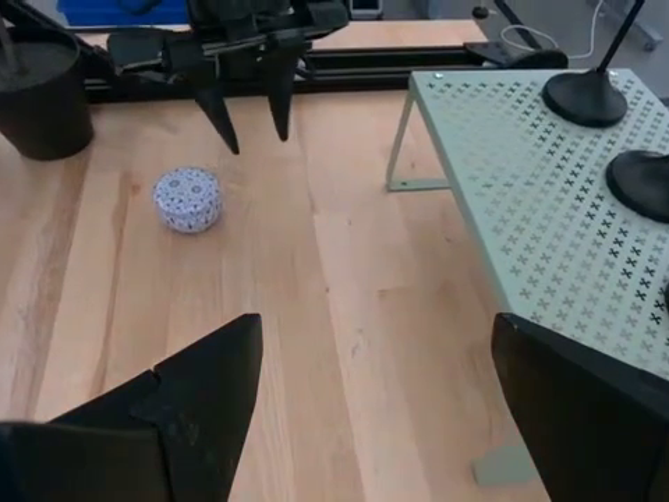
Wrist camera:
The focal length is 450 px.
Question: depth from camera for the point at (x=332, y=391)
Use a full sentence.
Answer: The point at (x=332, y=391) lies at roughly 359 mm from the camera.

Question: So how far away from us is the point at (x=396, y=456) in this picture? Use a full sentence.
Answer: The camera is separated from the point at (x=396, y=456) by 334 mm.

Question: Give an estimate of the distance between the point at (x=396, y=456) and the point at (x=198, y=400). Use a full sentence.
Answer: Measured point to point, the point at (x=396, y=456) and the point at (x=198, y=400) are 302 mm apart.

